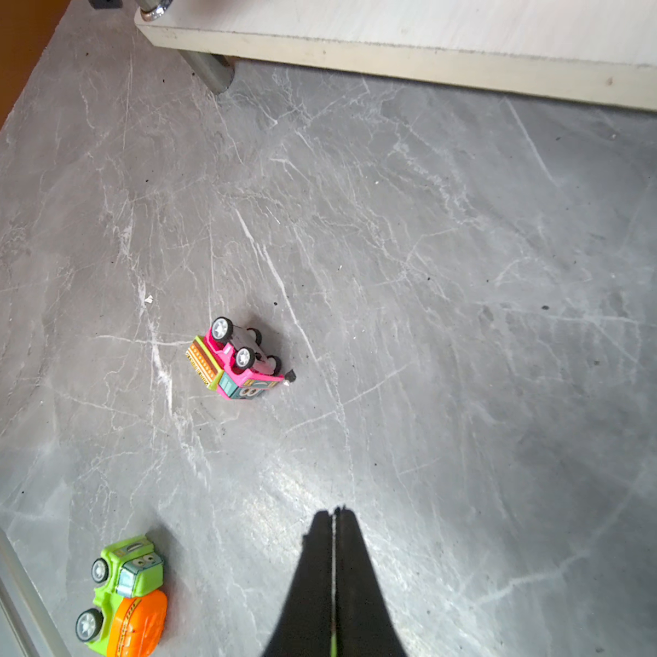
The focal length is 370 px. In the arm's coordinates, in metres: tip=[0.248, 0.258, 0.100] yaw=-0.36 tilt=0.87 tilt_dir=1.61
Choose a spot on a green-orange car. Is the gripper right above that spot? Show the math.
Green-orange car: at (126, 597)
Going straight down, the gripper lands at: (407, 489)
Error right in the picture ≈ -0.147 m
Error up in the picture ≈ -0.052 m
Picture right, in the arm's axes = (cos(yaw), sin(yaw)) = (cos(-0.36), sin(-0.36)) = (0.936, -0.352)
Picture up, in the arm's axes = (-sin(yaw), cos(yaw)) = (0.352, 0.936)
Move = error right * picture right + error up * picture up = -0.147 * (0.936, -0.352) + (-0.052) * (0.352, 0.936) = (-0.156, 0.003) m
Goal = tip + move = (0.248, 0.258) + (-0.156, 0.003) = (0.092, 0.261) m
Distance to move = sqrt((-0.156)^2 + 0.003^2) = 0.156 m
Lined up (within 0.02 m)? 0.156 >= 0.02, so no
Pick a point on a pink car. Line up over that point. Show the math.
Pink car: at (236, 362)
Going straight down, the gripper lands at: (407, 489)
Error right in the picture ≈ -0.079 m
Error up in the picture ≈ 0.058 m
Picture right, in the arm's axes = (cos(yaw), sin(yaw)) = (cos(-0.36), sin(-0.36)) = (0.936, -0.352)
Picture up, in the arm's axes = (-sin(yaw), cos(yaw)) = (0.352, 0.936)
Move = error right * picture right + error up * picture up = -0.079 * (0.936, -0.352) + 0.058 * (0.352, 0.936) = (-0.054, 0.082) m
Goal = tip + move = (0.248, 0.258) + (-0.054, 0.082) = (0.194, 0.340) m
Distance to move = sqrt((-0.054)^2 + 0.082^2) = 0.098 m
Lined up before moving (within 0.02 m)? 0.098 >= 0.02, so no
